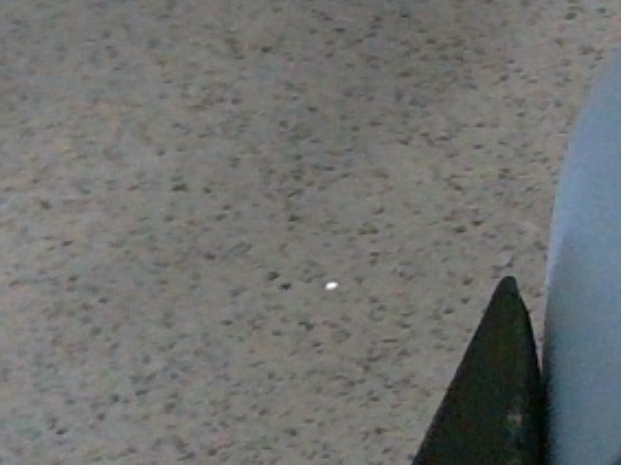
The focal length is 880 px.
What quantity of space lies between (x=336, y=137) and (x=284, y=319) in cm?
5.9

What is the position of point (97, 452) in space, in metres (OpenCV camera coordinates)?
(-0.067, 0.070, 0.306)

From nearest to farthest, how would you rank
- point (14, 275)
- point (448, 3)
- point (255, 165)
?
point (448, 3) → point (255, 165) → point (14, 275)

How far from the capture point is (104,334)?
0.299 metres

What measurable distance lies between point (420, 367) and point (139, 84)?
0.124 m

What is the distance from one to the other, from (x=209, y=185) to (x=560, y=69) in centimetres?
11.4

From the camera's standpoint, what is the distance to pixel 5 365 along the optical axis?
309 millimetres

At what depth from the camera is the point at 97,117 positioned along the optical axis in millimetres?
288

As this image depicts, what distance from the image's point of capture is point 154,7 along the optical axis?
10.94 inches

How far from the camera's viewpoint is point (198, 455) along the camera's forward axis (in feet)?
0.975

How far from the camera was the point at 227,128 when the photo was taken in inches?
10.94

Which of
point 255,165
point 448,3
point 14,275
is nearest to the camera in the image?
point 448,3

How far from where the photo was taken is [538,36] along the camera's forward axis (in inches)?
9.83

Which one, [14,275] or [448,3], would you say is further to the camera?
[14,275]

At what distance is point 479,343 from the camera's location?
0.283ft

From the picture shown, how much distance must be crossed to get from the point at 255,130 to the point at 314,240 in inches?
1.52

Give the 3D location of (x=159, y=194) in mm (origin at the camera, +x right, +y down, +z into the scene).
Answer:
(-46, -13, 287)

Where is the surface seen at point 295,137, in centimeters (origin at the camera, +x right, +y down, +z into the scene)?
(-0.4, -3.0, 27.3)

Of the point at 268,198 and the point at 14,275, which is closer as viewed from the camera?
the point at 268,198

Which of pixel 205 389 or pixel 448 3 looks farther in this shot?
pixel 205 389

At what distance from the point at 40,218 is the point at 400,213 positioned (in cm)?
11.6

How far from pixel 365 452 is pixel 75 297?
0.344 feet

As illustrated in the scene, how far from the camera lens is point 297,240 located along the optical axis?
0.278 metres
